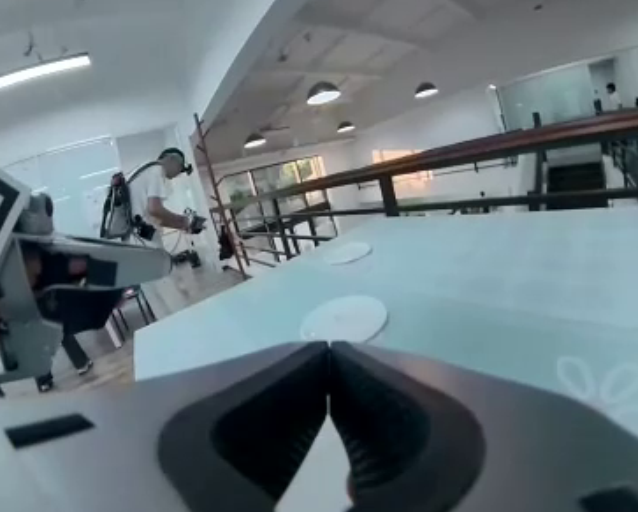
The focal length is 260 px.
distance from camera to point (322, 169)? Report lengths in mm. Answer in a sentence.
From where the picture was taken, point (322, 169) is about 6563 mm away.

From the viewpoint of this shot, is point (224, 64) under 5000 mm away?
yep

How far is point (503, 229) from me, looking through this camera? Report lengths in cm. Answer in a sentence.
The depth of point (503, 229) is 60.6 cm.

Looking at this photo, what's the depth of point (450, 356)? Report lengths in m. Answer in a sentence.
The distance from the camera to point (450, 356) is 0.316 m.

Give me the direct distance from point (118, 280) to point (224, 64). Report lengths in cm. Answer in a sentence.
The vector from point (118, 280) to point (224, 64) has a length of 257.3 cm.

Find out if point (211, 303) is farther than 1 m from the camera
nope

